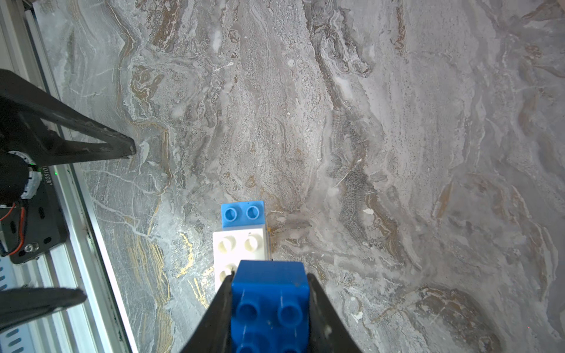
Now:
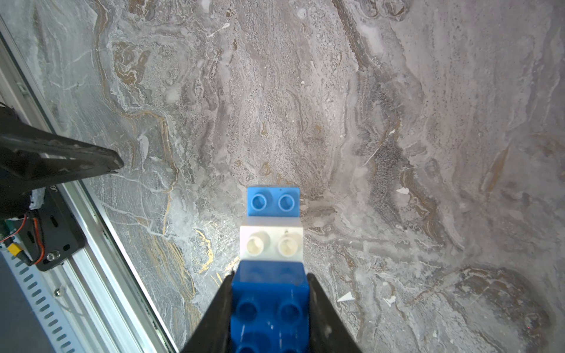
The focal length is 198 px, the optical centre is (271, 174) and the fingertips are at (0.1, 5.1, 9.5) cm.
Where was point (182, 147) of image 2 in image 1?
[179, 155]
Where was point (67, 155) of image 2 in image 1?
[95, 136]
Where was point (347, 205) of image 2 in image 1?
[321, 220]
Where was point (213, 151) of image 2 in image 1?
[206, 162]
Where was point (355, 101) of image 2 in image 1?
[330, 133]
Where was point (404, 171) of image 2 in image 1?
[369, 194]
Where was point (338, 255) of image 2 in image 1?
[311, 267]
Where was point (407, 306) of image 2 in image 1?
[373, 324]
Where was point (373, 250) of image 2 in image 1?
[342, 265]
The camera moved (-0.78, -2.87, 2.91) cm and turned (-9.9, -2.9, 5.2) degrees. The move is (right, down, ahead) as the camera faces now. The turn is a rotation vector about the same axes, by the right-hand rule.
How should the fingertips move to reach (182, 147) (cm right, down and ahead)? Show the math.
Same point in image 1: (179, 155)
Lens distortion: small, but non-square pixels can throw off triangulation
Estimated depth ≈ 24.0 cm
Right of the camera ≈ -10.7 cm
Down from the camera ≈ -3.1 cm
From the fingertips = (right, down, depth) - fingertips = (-10.7, -3.1, 24.0) - (0.1, 5.1, 9.5) = (-10.8, -8.2, 14.5) cm
Would the fingertips close on that exact spot? no
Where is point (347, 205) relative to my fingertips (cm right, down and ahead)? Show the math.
Same point in image 1: (321, 220)
Lens distortion: small
With the camera's turn undone = (321, 220) rotated by (9.9, 2.9, -5.2) degrees = (333, 180)
Parallax in y = 180 - 205 = -25 px
Pixels from centre = 180 - 174 = 6 px
Depth = (focal length * move down - pixels from centre * move ahead) / parallax = (198 * (-2.87) - 6 * 2.91) / (-25) = (-568.26 - 17.46) / (-25) = -585.72 / (-25) = 23.4 cm
Right of the camera ≈ 9.1 cm
Down from the camera ≈ 3.4 cm
From the fingertips = (right, down, depth) - fingertips = (9.1, 3.4, 23.4) - (0.1, 5.1, 9.5) = (9.0, -1.7, 13.9) cm
Would the fingertips close on that exact spot? no
